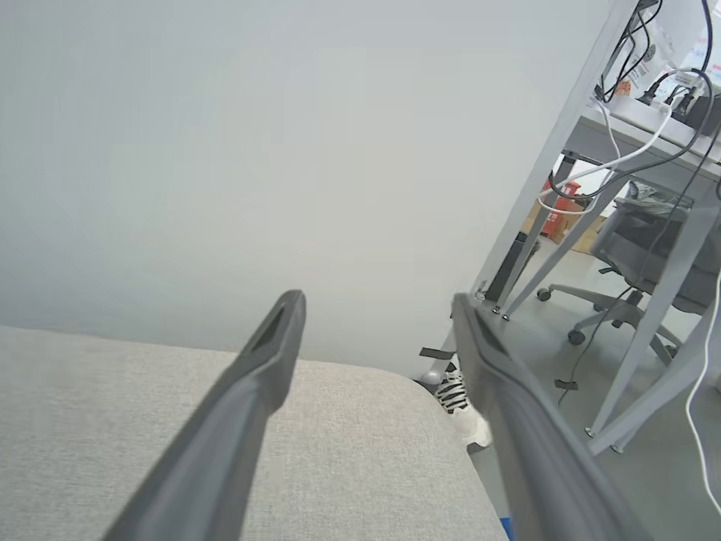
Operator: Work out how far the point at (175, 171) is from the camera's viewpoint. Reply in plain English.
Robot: Looking through the camera, the point at (175, 171) is about 43.6 centimetres away.
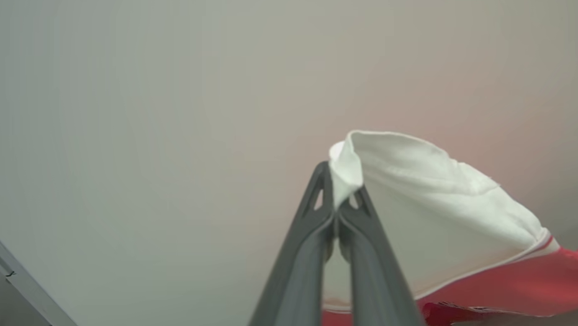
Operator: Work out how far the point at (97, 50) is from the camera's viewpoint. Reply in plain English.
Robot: Looking through the camera, the point at (97, 50) is about 22.4 centimetres away.
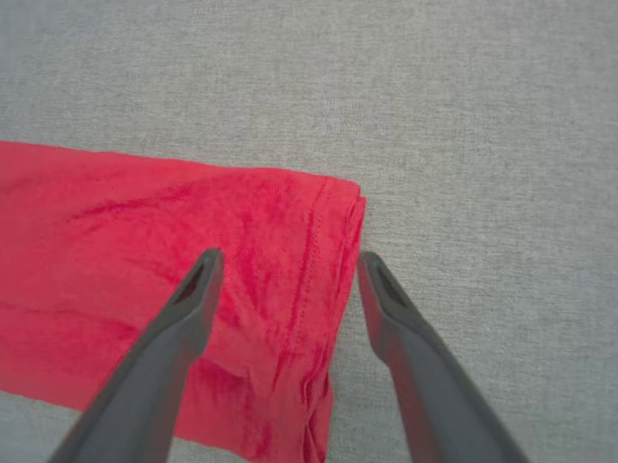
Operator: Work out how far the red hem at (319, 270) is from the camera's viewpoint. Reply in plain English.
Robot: Looking through the camera, the red hem at (319, 270) is about 15.5 centimetres away.
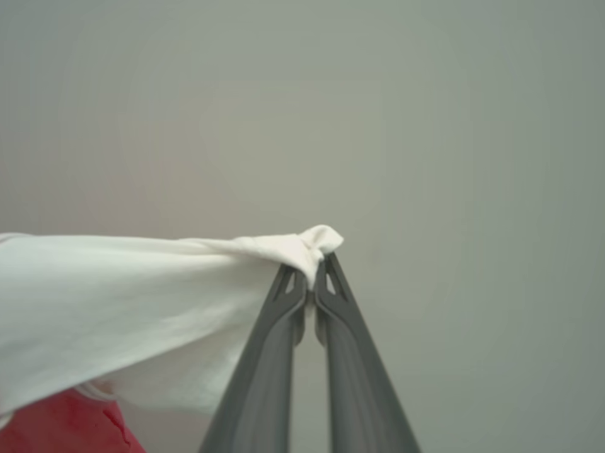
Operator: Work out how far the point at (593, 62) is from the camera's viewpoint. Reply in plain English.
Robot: Looking through the camera, the point at (593, 62) is about 26.0 centimetres away.
